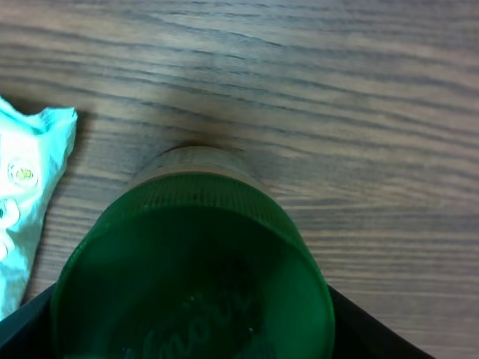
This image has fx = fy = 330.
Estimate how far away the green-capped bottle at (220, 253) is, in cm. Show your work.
Real size: about 5.2 cm
Edge pixels: (73, 253), (309, 253)
Size in pixels = 309 - 73 = 236 px
Distance from the camera = focal length * real size / size in pixels = 330 * 5.2 / 236 = 7.3 cm
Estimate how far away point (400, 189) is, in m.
0.151
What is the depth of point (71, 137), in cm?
13.0
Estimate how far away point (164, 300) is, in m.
0.074
